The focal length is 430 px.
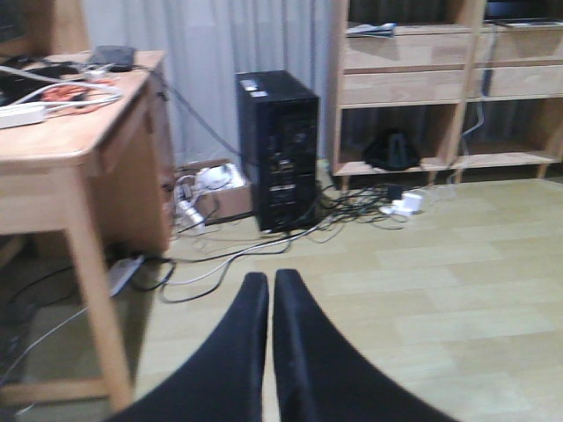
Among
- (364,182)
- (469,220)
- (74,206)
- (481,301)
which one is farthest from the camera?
(364,182)

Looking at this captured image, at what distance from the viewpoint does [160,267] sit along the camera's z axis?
1687 millimetres

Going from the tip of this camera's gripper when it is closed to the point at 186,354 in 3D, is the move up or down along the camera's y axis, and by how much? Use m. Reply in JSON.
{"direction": "down", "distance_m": 0.449}

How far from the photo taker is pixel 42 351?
1.319 metres

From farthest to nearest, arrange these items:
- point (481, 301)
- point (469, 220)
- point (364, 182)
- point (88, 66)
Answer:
1. point (364, 182)
2. point (469, 220)
3. point (481, 301)
4. point (88, 66)

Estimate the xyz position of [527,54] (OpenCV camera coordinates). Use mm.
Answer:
(1138, -619, 1964)

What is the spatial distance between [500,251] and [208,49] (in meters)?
1.595

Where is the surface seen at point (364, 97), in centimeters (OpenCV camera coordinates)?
(41.8, -43.6, 198.0)

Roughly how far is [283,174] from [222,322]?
1.694 m

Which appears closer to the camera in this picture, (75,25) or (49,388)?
(49,388)

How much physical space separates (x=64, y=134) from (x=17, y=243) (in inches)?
42.05

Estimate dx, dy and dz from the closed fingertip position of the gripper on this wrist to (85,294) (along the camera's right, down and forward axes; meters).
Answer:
(-0.399, 0.187, 0.815)

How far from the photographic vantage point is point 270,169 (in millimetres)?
1751

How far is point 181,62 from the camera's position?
217.4cm

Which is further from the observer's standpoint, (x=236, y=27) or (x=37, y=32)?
(x=236, y=27)

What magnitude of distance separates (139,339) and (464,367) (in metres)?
0.954

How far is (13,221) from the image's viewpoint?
2.791 ft

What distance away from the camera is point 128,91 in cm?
118.3

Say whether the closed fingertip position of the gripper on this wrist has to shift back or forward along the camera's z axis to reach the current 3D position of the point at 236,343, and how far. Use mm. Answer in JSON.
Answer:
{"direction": "back", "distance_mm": 41}

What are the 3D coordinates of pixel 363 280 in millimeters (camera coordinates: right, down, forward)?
(332, 318, 1592)

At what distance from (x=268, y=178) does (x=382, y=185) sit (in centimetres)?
75.5

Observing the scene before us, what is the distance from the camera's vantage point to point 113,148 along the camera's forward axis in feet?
3.427

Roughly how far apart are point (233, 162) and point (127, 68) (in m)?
0.957

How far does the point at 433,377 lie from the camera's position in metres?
1.202

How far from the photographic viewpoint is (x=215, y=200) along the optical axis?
1914 millimetres

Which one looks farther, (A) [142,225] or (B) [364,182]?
(B) [364,182]

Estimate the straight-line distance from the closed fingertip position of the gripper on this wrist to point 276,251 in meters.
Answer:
1.661
